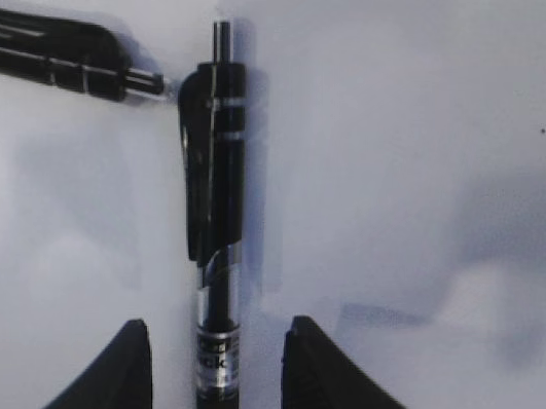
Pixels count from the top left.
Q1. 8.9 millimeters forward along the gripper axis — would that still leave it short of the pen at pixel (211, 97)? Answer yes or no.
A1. Yes

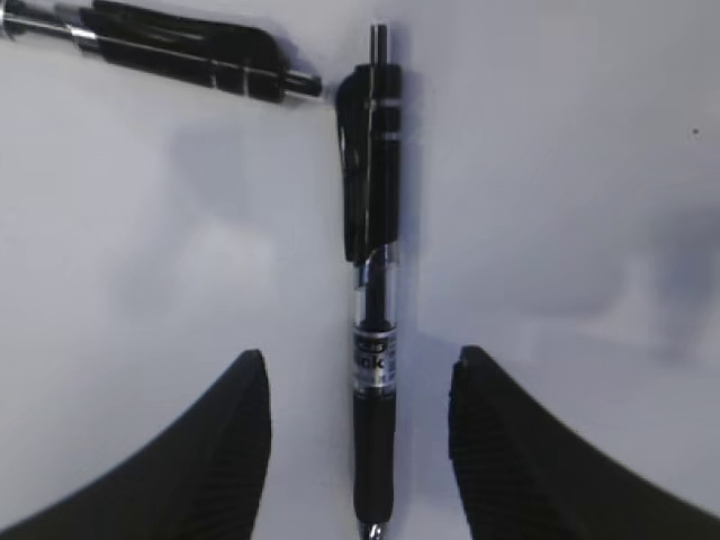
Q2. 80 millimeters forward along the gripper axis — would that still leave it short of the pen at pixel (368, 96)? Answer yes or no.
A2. No

